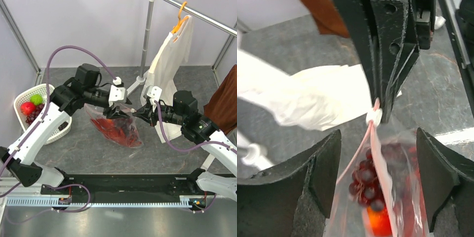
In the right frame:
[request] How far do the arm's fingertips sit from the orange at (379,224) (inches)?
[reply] 8.9 in, roughly.
